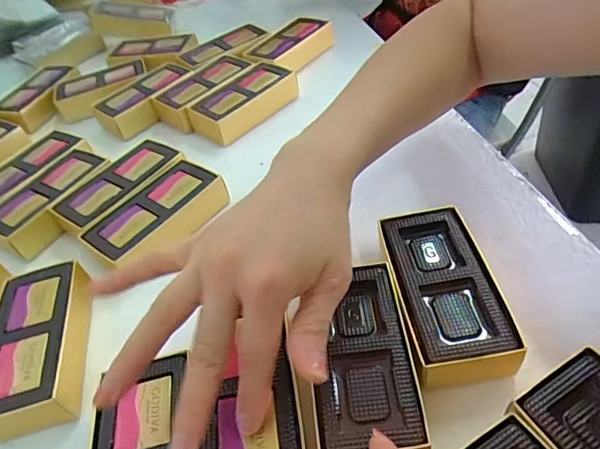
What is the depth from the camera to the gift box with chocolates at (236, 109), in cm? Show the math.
Edge pixels: (197, 133), (291, 70)
Actual span across the line of sight: about 12.6 cm
Span in pixels = sqrt((291 - 197)^2 + (133 - 70)^2) = 113 px
Focal length: about 450 px
Distance = focal length * actual span / span in pixels = 450 * 12.6 / 113 = 50.2 cm
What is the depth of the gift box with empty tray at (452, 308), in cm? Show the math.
Edge pixels: (428, 209), (477, 382)
Actual span across the line of sight: about 11.5 cm
Span in pixels = sqrt((477 - 428)^2 + (382 - 209)^2) = 180 px
Distance = focal length * actual span / span in pixels = 450 * 11.5 / 180 = 28.8 cm
